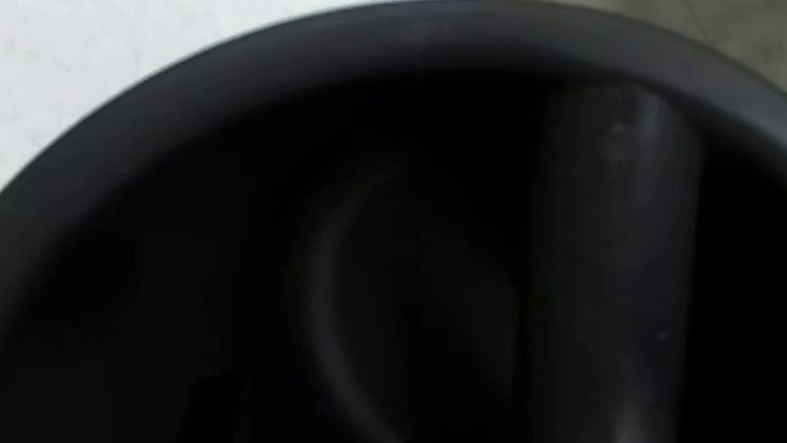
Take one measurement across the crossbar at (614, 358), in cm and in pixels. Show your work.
Actual size ~ 2.4 cm
Opposite edges: (528, 352), (683, 364)
Size in pixels = sqrt((683 - 528)**2 + (364 - 352)**2) = 155 px
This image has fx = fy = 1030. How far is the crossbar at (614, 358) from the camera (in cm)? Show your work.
Distance from the camera = focal length * actual size / size in pixels = 1030 * 2.4 / 155 = 15.9 cm
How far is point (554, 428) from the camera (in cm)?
16.3
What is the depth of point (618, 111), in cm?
14.8
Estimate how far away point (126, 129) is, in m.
0.15
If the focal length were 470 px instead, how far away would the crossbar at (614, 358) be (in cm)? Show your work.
Distance from the camera = focal length * actual size / size in pixels = 470 * 2.4 / 155 = 7.3 cm
